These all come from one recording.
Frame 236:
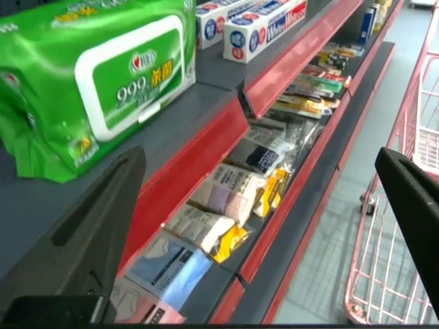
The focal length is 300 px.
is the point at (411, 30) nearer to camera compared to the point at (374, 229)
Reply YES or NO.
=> NO
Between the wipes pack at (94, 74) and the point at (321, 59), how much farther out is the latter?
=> approximately 42.2 in
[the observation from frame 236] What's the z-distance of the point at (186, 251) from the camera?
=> approximately 24.4 in
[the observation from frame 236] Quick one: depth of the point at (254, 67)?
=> approximately 14.7 in
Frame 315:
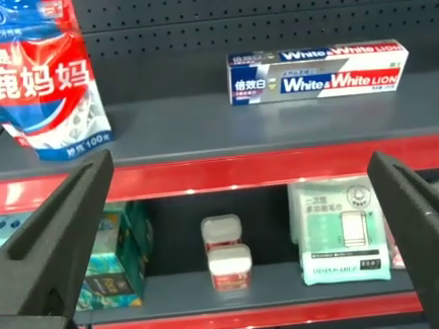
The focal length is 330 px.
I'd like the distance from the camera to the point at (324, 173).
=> approximately 15.0 in
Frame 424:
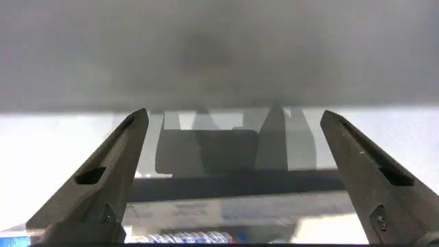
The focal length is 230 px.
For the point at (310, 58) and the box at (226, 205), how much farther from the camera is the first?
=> approximately 1.2 in
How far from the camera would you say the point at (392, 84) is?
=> approximately 7.6 in
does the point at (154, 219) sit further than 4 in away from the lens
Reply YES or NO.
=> YES
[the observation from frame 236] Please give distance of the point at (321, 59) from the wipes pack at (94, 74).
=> approximately 49.6 in
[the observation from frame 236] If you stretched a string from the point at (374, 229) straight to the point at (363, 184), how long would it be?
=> approximately 10.2 in
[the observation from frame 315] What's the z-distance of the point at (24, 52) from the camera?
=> approximately 13.0 in
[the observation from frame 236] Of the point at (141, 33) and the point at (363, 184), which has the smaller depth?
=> the point at (141, 33)
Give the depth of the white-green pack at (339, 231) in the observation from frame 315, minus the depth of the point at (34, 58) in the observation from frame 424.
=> 19.5 in
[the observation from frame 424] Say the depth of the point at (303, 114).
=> approximately 7.2 in
